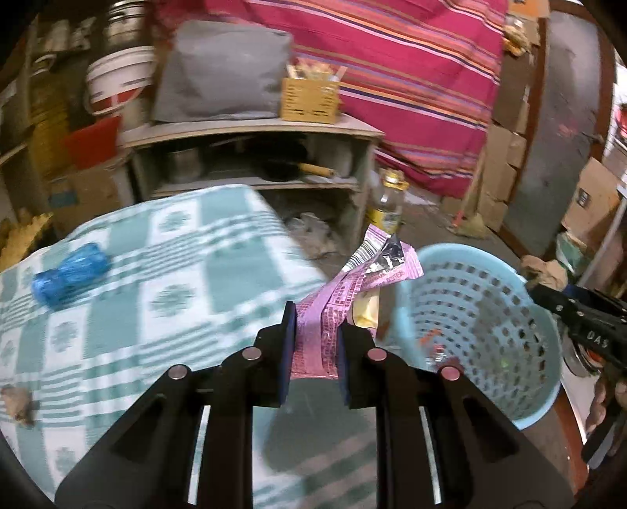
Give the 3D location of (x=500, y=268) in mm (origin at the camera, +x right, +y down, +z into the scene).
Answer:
(272, 28, 275)

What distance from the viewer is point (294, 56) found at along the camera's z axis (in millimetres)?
715

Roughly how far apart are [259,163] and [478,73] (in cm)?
128.8

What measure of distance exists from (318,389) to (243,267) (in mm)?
153

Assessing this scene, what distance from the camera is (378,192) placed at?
3.430 ft

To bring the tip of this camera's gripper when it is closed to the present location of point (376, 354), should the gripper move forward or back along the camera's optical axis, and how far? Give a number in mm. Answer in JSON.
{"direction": "back", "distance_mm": 56}

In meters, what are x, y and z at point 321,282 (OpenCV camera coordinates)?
(0.009, 0.034, 0.253)

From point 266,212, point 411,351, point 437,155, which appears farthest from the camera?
point 437,155

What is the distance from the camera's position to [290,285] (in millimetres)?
242

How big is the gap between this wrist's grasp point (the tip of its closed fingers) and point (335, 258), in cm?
89.0

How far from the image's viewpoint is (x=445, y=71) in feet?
2.689

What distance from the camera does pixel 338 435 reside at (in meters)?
0.133

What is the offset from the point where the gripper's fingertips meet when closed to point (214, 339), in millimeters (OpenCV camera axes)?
(-87, 44, 59)

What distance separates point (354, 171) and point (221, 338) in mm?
714

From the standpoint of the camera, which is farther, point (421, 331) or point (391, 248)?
point (421, 331)

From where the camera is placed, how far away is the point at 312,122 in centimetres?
62.9

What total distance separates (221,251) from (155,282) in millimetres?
88

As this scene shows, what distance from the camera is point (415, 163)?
115.2cm

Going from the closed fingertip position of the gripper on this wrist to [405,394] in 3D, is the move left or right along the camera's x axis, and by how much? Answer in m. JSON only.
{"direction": "right", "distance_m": 0.026}

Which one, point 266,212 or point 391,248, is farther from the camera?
point 266,212

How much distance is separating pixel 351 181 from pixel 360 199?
69 millimetres

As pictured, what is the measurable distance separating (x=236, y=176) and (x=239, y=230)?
0.544m

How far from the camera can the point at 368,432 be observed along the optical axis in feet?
0.438

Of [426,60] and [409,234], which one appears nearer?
[426,60]

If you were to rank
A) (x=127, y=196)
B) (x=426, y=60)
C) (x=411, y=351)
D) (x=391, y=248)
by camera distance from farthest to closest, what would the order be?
(x=426, y=60) > (x=127, y=196) > (x=411, y=351) > (x=391, y=248)

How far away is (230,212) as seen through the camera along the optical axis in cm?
34.1

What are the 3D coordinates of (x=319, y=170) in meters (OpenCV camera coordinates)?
(0.015, -0.209, 0.619)
